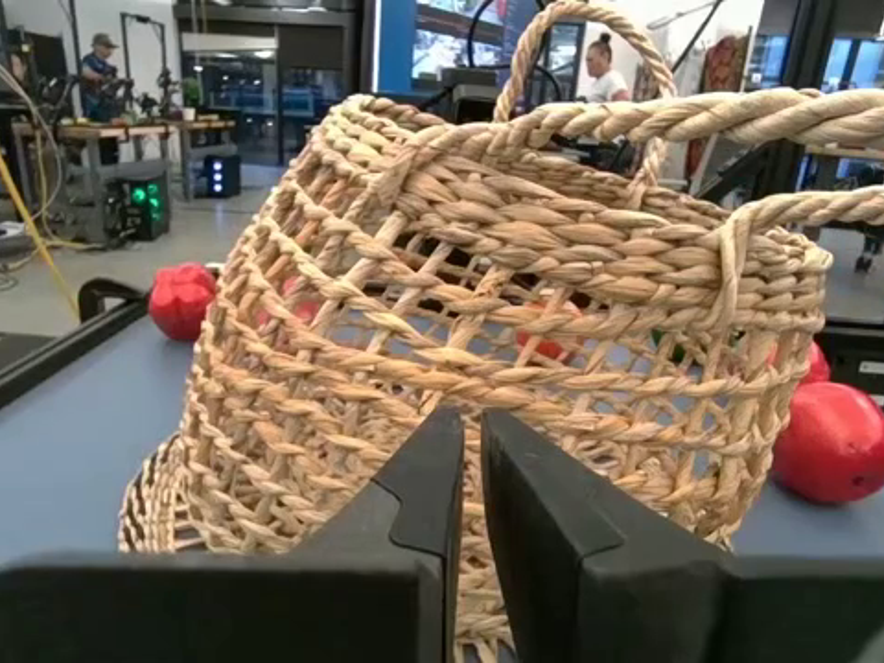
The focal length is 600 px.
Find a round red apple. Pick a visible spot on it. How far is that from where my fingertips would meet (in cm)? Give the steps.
Where the fingertips would meet: pixel (466, 441), depth ≈ 11.0 cm
Round red apple: pixel (835, 466), depth ≈ 39.5 cm
Ahead = object depth - fingertip depth = 39.5 - 11.0 = 28.5 cm
Right of the fingertips ≈ 27.4 cm
Down from the fingertips ≈ 6.8 cm
Distance = √(ahead² + right² + down²) = √(28.5² + 27.4² + 6.8²) = 40.1 cm
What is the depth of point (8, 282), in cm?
363.2
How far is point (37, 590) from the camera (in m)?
0.04
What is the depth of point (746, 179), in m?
0.71
